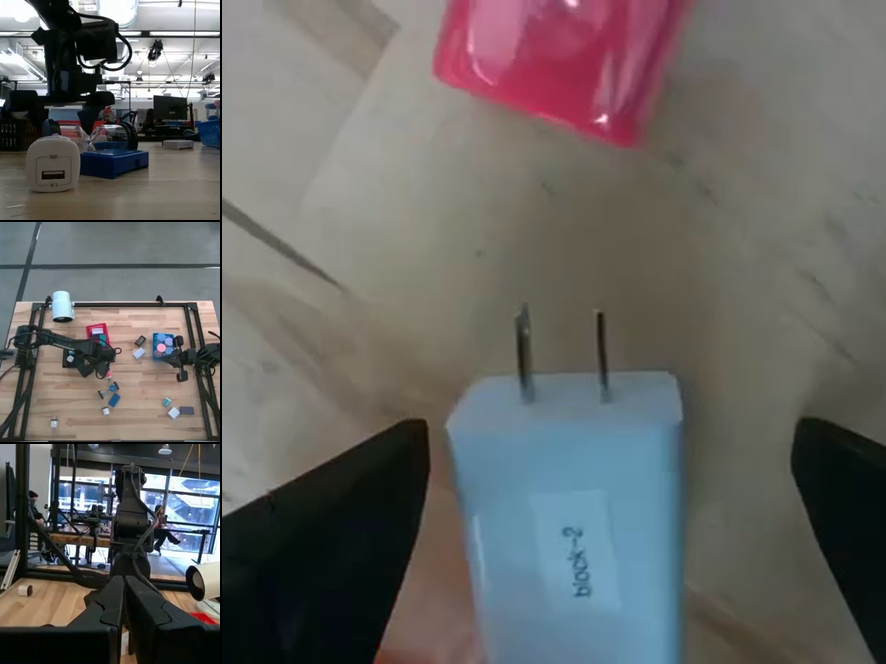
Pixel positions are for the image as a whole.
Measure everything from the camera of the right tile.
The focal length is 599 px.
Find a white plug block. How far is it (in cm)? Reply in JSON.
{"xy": [568, 489], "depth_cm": 8.5}
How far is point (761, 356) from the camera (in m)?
0.099
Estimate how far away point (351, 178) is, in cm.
9.8
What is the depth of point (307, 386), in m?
0.111
